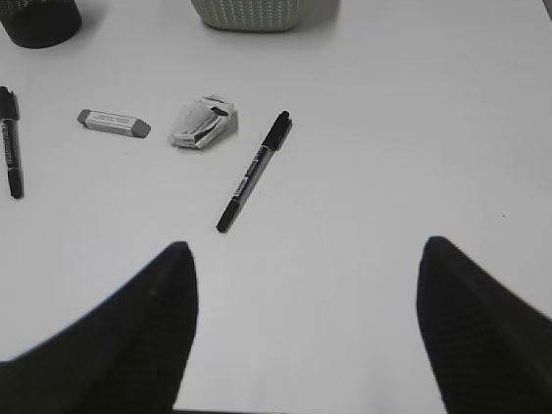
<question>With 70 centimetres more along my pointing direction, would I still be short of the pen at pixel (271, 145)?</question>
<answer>no</answer>
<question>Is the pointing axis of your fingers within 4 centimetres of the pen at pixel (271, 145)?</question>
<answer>no</answer>
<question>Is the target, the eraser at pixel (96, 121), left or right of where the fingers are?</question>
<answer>Left, judging by the image.</answer>
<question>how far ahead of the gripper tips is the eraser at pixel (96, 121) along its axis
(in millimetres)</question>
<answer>Something like 336 millimetres.</answer>
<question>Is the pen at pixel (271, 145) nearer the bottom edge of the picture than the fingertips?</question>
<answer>No.</answer>
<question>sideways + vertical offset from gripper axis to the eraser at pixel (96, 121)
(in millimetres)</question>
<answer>Go 193 millimetres left and 65 millimetres down.</answer>
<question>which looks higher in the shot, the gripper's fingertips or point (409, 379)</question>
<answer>The gripper's fingertips are higher in the shot.</answer>
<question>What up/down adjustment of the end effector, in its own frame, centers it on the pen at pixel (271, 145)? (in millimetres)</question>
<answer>It's 82 millimetres down.</answer>
